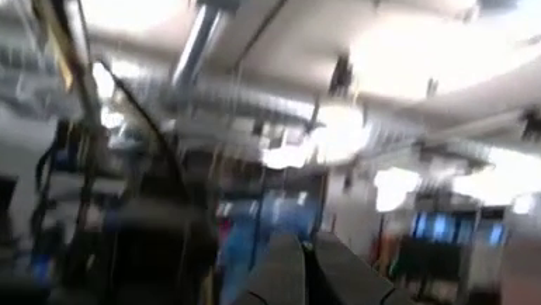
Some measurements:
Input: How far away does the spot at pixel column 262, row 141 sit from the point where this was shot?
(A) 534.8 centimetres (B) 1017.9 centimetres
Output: A
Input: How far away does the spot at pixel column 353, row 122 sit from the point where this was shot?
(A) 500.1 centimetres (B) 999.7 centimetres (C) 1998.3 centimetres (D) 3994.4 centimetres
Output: A
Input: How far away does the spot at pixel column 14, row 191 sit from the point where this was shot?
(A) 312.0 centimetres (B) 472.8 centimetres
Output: B
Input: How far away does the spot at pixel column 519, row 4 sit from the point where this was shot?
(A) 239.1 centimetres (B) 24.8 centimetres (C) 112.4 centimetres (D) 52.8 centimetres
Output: A
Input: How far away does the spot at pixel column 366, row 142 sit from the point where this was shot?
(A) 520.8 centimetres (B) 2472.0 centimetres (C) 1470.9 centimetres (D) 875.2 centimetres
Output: A
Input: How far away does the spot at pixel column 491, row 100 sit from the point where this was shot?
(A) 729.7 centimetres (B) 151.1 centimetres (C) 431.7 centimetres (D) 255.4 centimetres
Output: C
